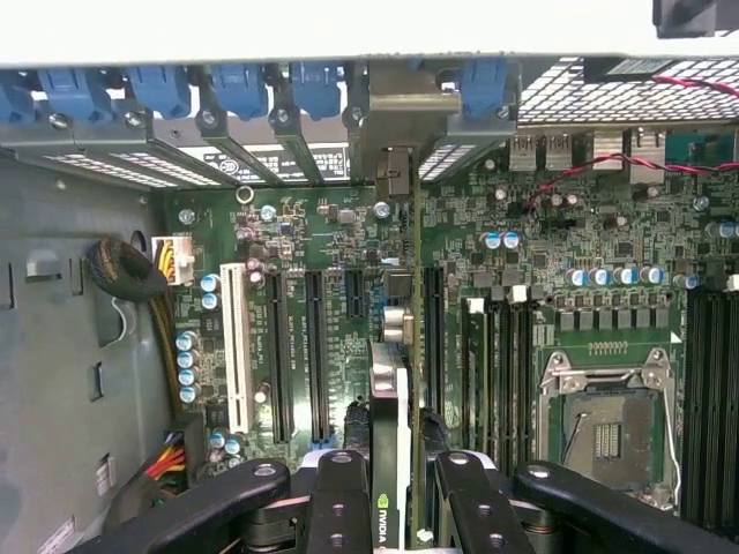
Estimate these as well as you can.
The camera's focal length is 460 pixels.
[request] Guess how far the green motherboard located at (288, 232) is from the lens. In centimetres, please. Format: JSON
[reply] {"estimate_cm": 23.7}
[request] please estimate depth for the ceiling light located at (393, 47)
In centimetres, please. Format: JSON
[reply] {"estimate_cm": null}
